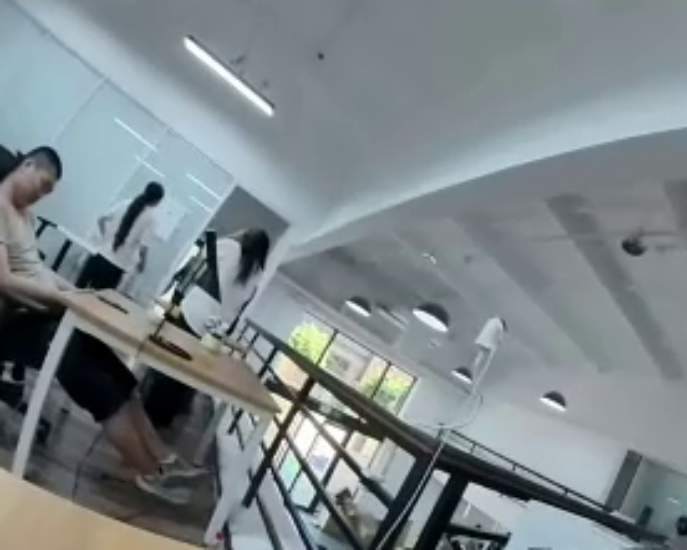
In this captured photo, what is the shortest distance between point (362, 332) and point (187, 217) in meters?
4.283

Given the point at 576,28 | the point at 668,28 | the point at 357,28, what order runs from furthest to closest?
the point at 357,28 → the point at 576,28 → the point at 668,28

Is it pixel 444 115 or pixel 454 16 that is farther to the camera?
pixel 444 115

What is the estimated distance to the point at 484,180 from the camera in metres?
1.751

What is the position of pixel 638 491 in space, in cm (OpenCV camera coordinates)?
(471.7, 366.0, 423.8)

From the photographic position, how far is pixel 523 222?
14.013 feet

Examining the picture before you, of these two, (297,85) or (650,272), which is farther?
(297,85)

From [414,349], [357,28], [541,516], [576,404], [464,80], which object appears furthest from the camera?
[414,349]

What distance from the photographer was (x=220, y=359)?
219.0cm

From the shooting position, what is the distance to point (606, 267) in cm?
379.9

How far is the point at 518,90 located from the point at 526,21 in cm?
59.4

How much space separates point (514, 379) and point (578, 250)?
15.074 feet

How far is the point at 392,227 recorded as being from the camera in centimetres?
300.5

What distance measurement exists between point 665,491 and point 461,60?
683.1 centimetres

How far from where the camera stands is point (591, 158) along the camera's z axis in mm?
1173

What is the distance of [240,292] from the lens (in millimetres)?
2969

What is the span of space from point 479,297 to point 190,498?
19.255ft

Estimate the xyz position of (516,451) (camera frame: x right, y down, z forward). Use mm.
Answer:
(3254, 3552, 6409)

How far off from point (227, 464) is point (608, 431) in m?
6.086

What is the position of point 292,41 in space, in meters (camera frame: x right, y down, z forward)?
(-0.735, -2.614, 4.361)

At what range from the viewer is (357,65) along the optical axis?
4.024 m

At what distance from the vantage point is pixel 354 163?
5.590m

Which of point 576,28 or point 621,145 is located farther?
point 576,28
